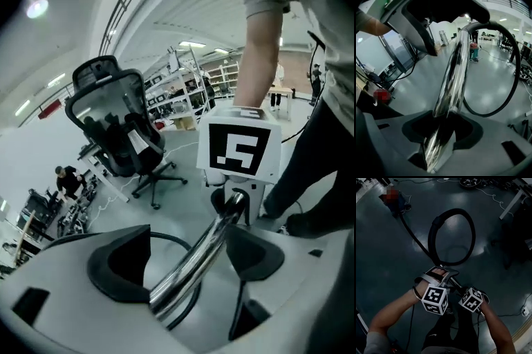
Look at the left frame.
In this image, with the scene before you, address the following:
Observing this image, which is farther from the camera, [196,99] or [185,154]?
[196,99]

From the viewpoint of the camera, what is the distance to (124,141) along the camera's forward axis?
66.0 cm

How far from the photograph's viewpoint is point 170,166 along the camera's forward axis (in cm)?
149.3

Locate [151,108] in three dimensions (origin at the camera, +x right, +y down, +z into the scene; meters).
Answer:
(-0.716, -1.846, 2.509)

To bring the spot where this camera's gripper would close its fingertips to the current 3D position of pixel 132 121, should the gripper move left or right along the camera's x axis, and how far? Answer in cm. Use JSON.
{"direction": "left", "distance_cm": 31.8}

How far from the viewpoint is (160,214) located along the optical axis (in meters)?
0.981

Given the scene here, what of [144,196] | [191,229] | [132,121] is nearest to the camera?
[132,121]

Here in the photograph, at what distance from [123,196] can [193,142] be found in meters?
1.351

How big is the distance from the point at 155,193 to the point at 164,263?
72.1cm

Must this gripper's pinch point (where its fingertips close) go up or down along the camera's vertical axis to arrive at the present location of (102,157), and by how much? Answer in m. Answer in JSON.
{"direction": "up", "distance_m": 0.222}

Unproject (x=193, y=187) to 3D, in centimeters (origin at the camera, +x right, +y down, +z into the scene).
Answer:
(16.6, 10.4, 105.9)

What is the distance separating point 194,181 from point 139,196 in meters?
0.712

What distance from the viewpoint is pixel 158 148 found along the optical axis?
0.818 m

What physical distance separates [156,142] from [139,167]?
0.247 m

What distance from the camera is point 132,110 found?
638 millimetres

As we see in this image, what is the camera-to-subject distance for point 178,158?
1548mm

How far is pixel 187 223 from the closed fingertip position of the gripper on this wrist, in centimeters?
79.0

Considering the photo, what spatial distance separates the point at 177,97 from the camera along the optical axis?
1768 millimetres

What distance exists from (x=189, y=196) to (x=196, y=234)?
360 millimetres

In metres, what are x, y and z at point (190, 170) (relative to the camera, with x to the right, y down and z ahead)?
(0.163, -0.080, 1.258)

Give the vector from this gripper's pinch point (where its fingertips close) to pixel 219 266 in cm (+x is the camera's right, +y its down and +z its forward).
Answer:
(23.8, 53.6, 41.3)

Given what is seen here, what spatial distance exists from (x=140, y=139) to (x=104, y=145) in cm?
25.1

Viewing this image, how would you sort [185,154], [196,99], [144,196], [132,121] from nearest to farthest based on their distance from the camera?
[132,121], [144,196], [185,154], [196,99]

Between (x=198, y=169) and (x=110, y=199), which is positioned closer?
(x=198, y=169)

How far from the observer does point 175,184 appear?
3.906 ft

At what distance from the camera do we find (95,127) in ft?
1.743

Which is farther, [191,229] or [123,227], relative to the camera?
[123,227]
